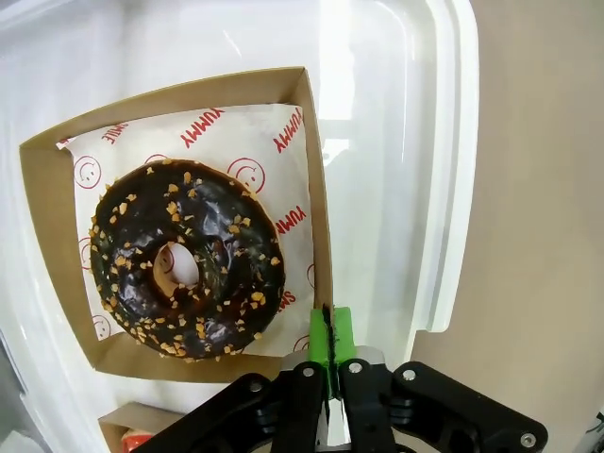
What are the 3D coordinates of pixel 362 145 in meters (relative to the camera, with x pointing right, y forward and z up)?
(0.028, 0.150, 0.038)

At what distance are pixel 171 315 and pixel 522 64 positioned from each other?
0.706 ft

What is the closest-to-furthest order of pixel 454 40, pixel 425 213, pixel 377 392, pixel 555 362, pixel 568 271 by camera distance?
1. pixel 377 392
2. pixel 454 40
3. pixel 425 213
4. pixel 568 271
5. pixel 555 362

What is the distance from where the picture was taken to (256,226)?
0.136m

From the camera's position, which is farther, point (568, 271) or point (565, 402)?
point (565, 402)

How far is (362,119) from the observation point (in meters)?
0.146

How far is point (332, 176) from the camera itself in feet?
0.508

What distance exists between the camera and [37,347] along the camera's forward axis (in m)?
0.195

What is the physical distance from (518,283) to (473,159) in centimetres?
9.5

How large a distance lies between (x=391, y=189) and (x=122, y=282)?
0.130 meters

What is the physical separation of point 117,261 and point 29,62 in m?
0.133

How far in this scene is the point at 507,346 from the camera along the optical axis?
18.7 centimetres

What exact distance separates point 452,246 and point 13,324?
29.2 cm

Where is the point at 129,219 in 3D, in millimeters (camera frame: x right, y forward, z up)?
(-72, 132, 5)

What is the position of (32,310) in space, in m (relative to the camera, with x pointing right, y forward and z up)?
(-0.191, 0.186, -0.056)

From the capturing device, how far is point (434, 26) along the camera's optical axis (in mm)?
120

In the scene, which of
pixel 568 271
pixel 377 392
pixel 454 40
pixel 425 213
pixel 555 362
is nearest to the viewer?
pixel 377 392

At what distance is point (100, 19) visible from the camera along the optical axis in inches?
5.02

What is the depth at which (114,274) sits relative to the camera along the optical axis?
13.7cm

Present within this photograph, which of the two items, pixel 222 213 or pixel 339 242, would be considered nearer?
pixel 222 213

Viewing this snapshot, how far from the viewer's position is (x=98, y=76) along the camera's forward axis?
140 millimetres

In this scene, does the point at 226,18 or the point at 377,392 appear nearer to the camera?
the point at 377,392

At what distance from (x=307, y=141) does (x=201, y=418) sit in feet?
0.380
